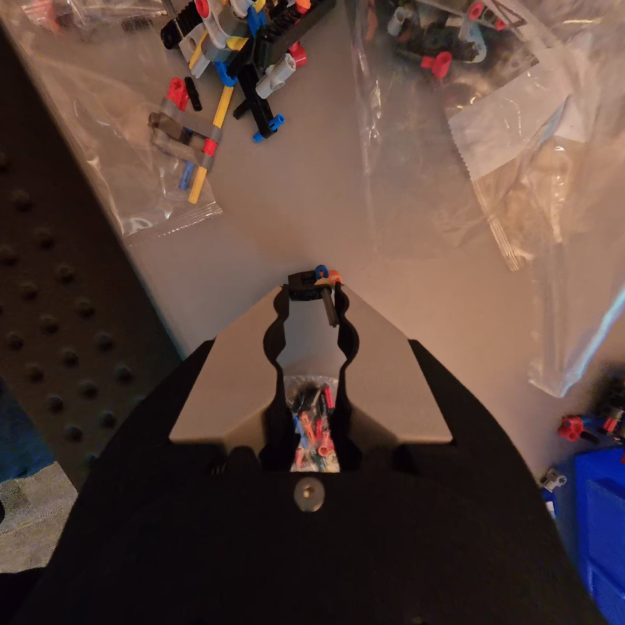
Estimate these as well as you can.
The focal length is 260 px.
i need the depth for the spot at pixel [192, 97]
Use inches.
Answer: 6.1
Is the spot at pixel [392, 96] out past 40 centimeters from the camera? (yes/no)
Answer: No
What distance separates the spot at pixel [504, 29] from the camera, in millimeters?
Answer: 148
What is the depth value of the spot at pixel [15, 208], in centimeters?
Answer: 14.4
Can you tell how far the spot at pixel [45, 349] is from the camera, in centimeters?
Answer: 15.5
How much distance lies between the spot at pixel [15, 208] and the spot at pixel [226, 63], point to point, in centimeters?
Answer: 13.9
